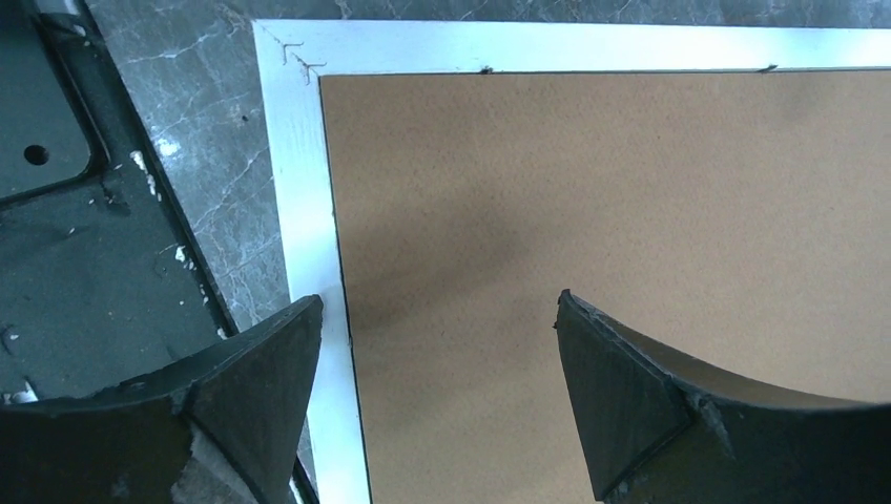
end effector lateral offset to the thin brown backing board located at (679, 194) - right by 10.7 cm
